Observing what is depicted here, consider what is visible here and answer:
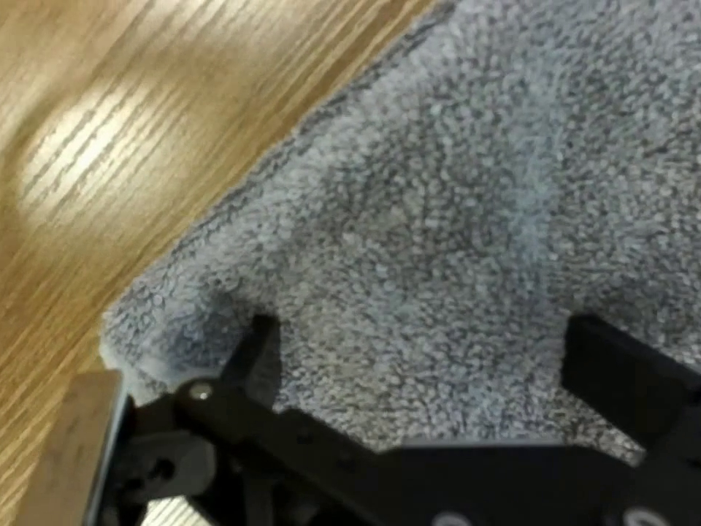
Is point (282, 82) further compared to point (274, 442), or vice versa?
point (282, 82)

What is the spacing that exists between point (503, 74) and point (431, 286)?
0.06 metres

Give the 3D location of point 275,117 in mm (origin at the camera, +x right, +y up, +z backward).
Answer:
(-20, 39, -144)

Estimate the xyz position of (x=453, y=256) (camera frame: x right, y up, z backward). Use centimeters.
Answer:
(2.8, 0.2, -14.6)

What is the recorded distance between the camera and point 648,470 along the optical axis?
3.14 inches

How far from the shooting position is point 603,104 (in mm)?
136

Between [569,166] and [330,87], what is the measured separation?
0.07 m

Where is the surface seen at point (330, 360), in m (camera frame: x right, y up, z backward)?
(-0.006, -0.028, -0.154)

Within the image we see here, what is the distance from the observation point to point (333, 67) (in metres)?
0.14

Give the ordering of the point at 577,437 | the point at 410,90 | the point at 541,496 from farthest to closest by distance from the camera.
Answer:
the point at 577,437 → the point at 410,90 → the point at 541,496

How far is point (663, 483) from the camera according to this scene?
3.04 inches

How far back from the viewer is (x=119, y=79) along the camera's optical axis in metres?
0.14

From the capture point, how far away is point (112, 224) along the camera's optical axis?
5.98 inches

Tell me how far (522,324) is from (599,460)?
0.06 metres

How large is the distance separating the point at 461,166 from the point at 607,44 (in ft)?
0.15

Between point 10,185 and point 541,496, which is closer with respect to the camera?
point 541,496

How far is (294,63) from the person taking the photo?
0.458 feet

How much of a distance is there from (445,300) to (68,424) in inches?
3.79

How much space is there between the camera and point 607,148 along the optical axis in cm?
13.9

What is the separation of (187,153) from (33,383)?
90 mm

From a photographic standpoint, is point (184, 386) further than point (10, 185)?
No

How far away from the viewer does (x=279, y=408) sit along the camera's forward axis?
0.10 meters

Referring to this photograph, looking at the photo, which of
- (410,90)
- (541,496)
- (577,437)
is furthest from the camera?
(577,437)
